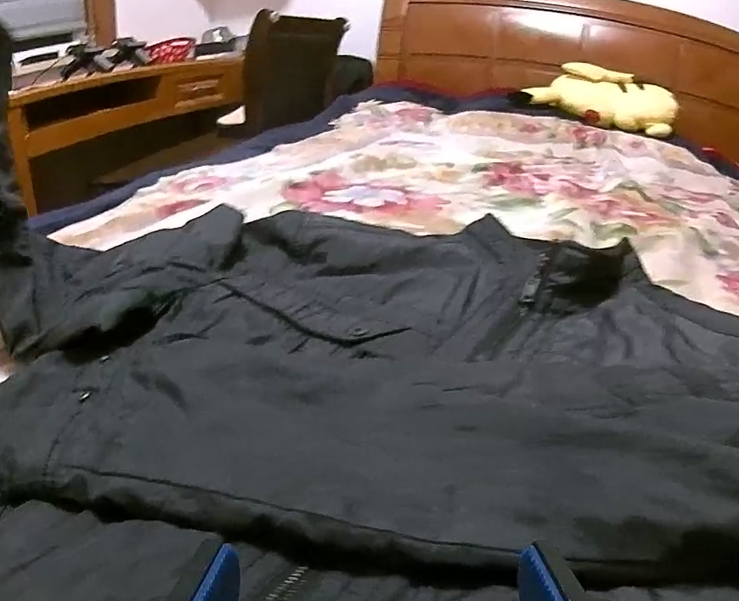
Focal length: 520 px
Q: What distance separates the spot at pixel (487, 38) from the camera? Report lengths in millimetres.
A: 1627
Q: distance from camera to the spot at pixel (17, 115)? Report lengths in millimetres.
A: 1051
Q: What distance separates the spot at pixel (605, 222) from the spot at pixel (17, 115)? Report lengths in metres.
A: 1.273
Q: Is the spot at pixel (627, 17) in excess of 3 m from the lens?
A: no
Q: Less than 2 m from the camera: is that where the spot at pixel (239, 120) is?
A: yes
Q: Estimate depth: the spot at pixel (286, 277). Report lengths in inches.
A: 17.7
